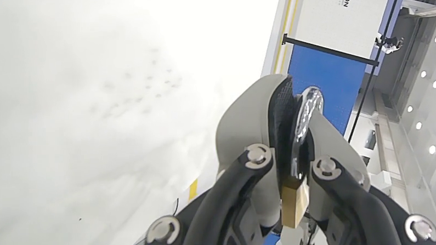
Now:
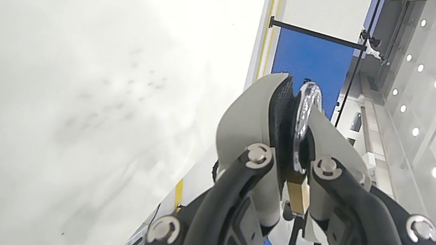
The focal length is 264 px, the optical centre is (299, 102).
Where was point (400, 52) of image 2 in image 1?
[414, 68]
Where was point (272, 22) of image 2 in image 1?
[285, 39]
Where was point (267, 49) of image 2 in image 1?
[281, 64]
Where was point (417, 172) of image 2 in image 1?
[435, 192]
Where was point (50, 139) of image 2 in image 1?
[71, 125]
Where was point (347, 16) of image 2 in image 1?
[359, 33]
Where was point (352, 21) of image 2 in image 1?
[364, 37]
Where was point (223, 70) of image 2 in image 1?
[234, 77]
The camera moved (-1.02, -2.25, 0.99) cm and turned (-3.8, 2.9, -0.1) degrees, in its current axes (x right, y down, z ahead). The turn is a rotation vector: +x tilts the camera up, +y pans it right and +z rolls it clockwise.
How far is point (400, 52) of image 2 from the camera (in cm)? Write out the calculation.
Same point in image 1: (414, 68)
Lens distortion: small
Corrected for the turn = (414, 68) rotated by (3.8, -2.9, 0.1) degrees = (400, 51)
Parallax in y = 51 - 52 = -1 px, too small to triangulate
Depth by eye ≈ 1155.3 cm
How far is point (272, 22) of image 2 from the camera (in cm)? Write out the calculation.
Same point in image 1: (285, 39)
Lens distortion: small
Corrected for the turn = (285, 39) rotated by (3.8, -2.9, 0.1) degrees = (271, 20)
Parallax in y = 20 - 22 = -2 px, too small to triangulate
Depth by eye ≈ 324.8 cm
